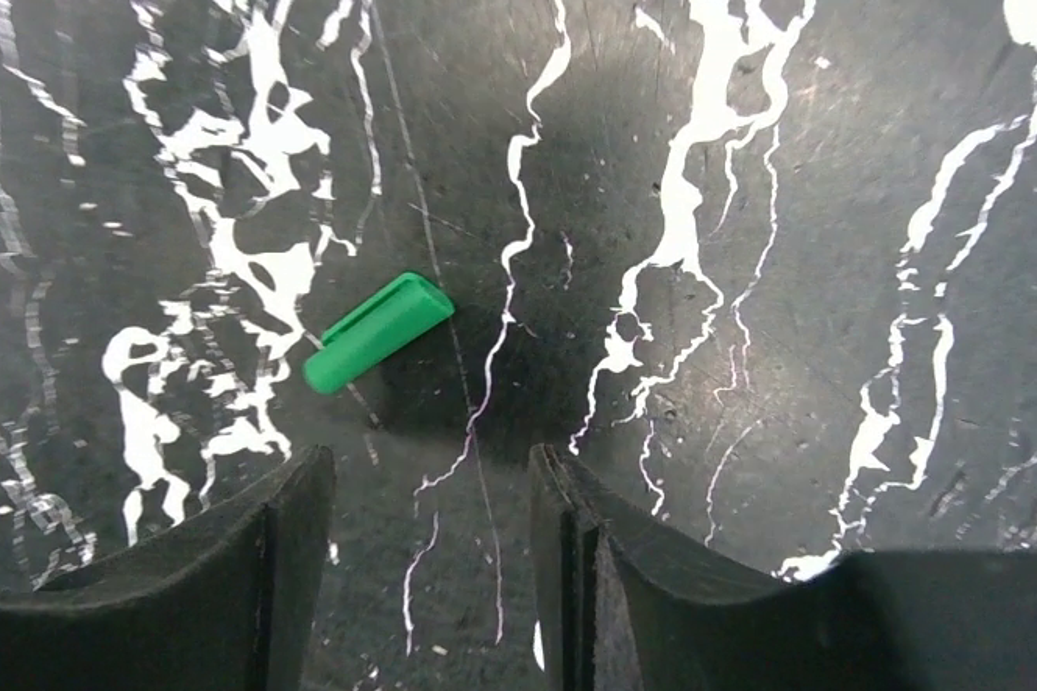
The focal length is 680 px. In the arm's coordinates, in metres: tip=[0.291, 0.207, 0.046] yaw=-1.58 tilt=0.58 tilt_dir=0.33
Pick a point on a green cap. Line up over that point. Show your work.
Green cap: pixel (409, 308)
Spot straight below the gripper: (459, 405)
Offset right in the picture ≈ -0.009 m
Offset up in the picture ≈ 0.028 m
Picture right, in the arm's axes = (cos(yaw), sin(yaw)) = (cos(-1.58), sin(-1.58)) = (-0.009, -1.000)
Picture up, in the arm's axes = (-sin(yaw), cos(yaw)) = (1.000, -0.009)
Move = offset right × picture right + offset up × picture up = -0.009 × (-0.009, -1.000) + 0.028 × (1.000, -0.009) = (0.028, 0.009) m
New position = tip + move = (0.291, 0.207) + (0.028, 0.009) = (0.319, 0.216) m
Distance to move = √(0.028² + 0.009²) = 0.029 m
Already lined up (within 0.02 m)? 0.029 ≥ 0.02, so no
